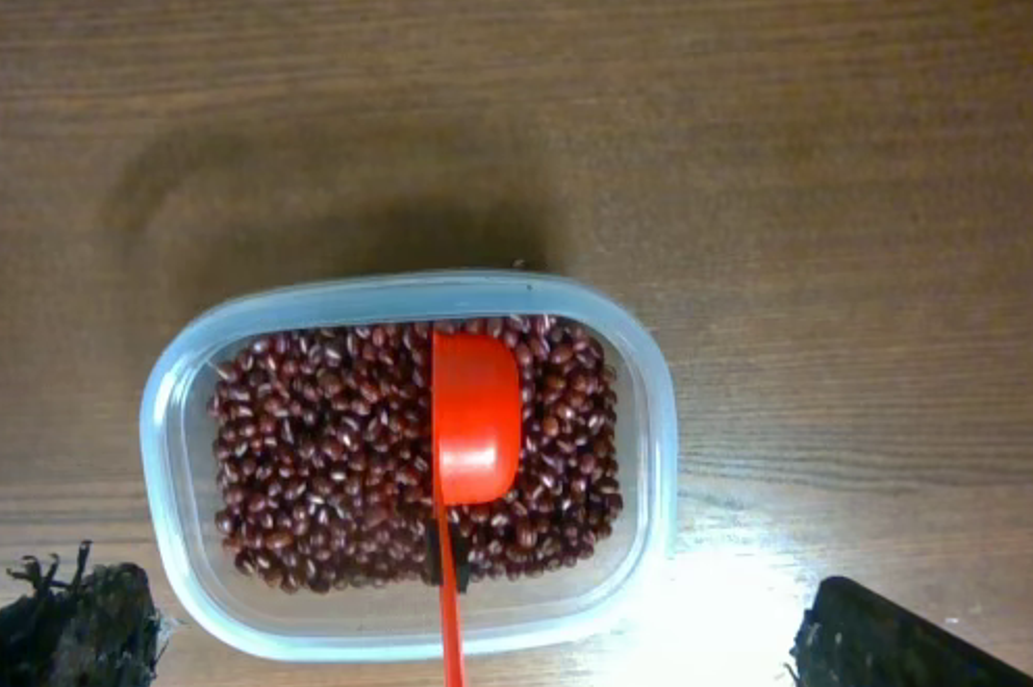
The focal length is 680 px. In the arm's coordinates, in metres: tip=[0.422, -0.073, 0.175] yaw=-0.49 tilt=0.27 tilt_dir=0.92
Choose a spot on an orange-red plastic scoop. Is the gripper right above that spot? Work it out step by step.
Orange-red plastic scoop: pixel (477, 382)
Where the gripper would land: (472, 415)
Offset right in the picture ≈ 0.002 m
Offset up in the picture ≈ 0.010 m
Picture right, in the arm's axes = (cos(yaw), sin(yaw)) = (cos(-0.49), sin(-0.49)) = (0.882, -0.471)
Picture up, in the arm's axes = (-sin(yaw), cos(yaw)) = (0.471, 0.882)
Move = offset right · picture right + offset up · picture up = 0.002 · (0.882, -0.471) + 0.010 · (0.471, 0.882) = (0.006, 0.008) m
Target = tip + move = (0.422, -0.073) + (0.006, 0.008) = (0.428, -0.065) m
Distance to move = √(0.006² + 0.008²) = 0.010 m
Lined up (within 0.02 m)? 0.010 < 0.02, so yes
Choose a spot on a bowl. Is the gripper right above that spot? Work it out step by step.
Bowl: pixel (371, 623)
Where the gripper would land: (472, 415)
Offset right in the picture ≈ -0.033 m
Offset up in the picture ≈ -0.072 m
Picture right, in the arm's axes = (cos(yaw), sin(yaw)) = (cos(-0.49), sin(-0.49)) = (0.882, -0.471)
Picture up, in the arm's axes = (-sin(yaw), cos(yaw)) = (0.471, 0.882)
Move = offset right · picture right + offset up · picture up = -0.033 · (0.882, -0.471) + (-0.072) · (0.471, 0.882) = (-0.063, -0.048) m
Target = tip + move = (0.422, -0.073) + (-0.063, -0.048) = (0.359, -0.121) m
Distance to move = √((-0.063)² + (-0.048)²) = 0.079 m
Lined up (within 0.02 m)? 0.079 ≥ 0.02, so no
